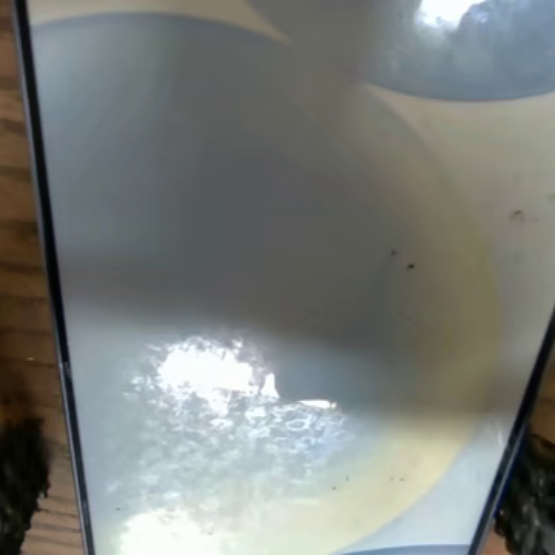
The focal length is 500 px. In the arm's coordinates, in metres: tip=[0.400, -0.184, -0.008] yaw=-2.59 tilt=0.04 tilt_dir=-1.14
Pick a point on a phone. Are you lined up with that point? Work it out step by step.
Phone: at (327, 164)
Going straight down, the gripper lands at: (264, 456)
Gap right in the picture ≈ 0.009 m
Gap up in the picture ≈ 0.056 m
Picture right, in the arm's axes = (cos(yaw), sin(yaw)) = (cos(-2.59), sin(-2.59)) = (-0.852, -0.524)
Picture up, in the arm's axes = (-sin(yaw), cos(yaw)) = (0.524, -0.852)
Move = gap right × picture right + gap up × picture up = 0.009 × (-0.852, -0.524) + 0.056 × (0.524, -0.852) = (0.022, -0.052) m
New position = tip + move = (0.400, -0.184) + (0.022, -0.052) = (0.422, -0.236) m
Distance to move = √(0.022² + (-0.052)²) = 0.056 m
Lined up (within 0.02 m)? 0.056 ≥ 0.02, so no
